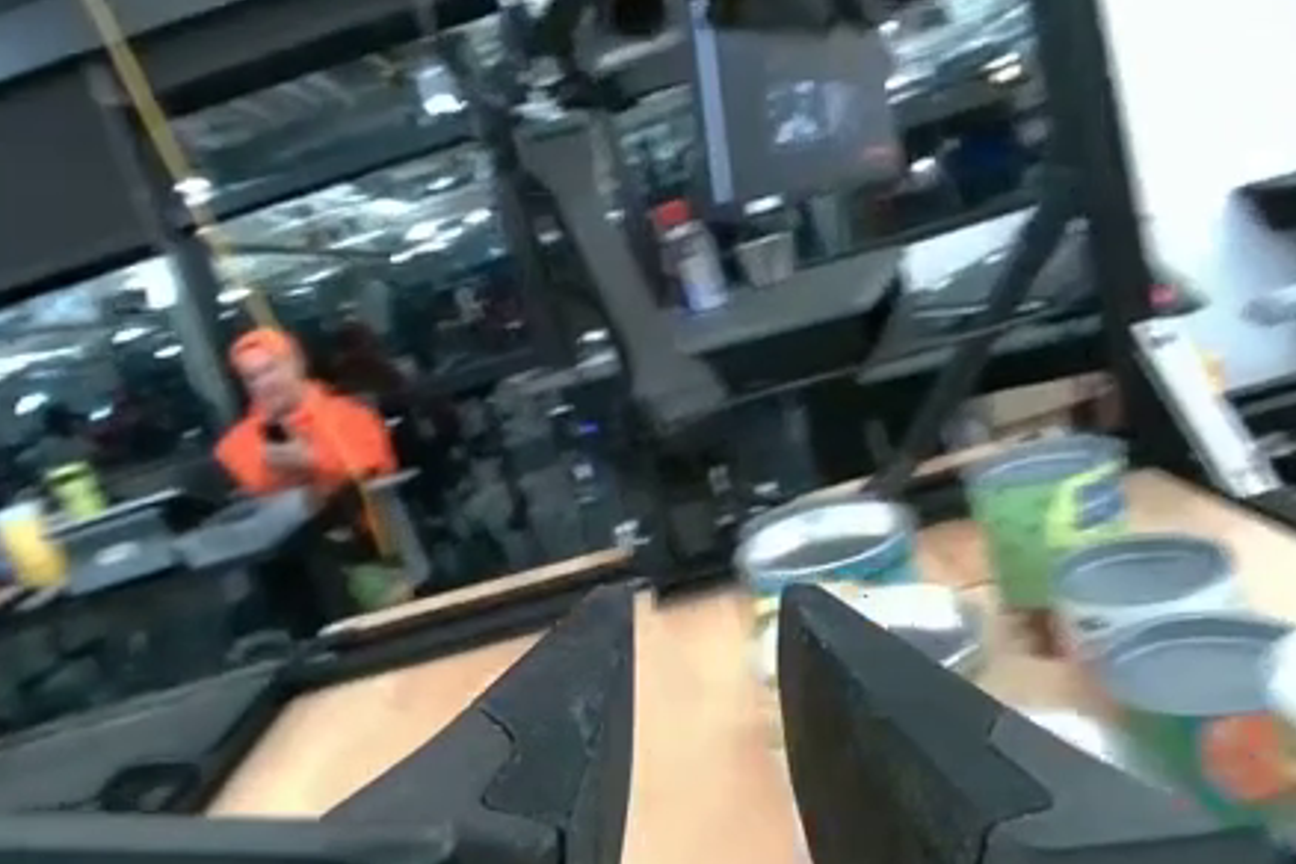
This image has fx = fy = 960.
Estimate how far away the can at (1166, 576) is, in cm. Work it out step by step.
Physical size ≈ 6.7 cm
Opposite edges: (1056, 610), (1229, 557)
Size in the image = √((1229 - 1056)² + (610 - 557)²) = 181 px
Depth = focal length · physical size / size in the image = 960 · 6.7 / 181 = 35.5 cm
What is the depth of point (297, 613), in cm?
234.4
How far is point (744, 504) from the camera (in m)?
0.831
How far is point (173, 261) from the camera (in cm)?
346.8
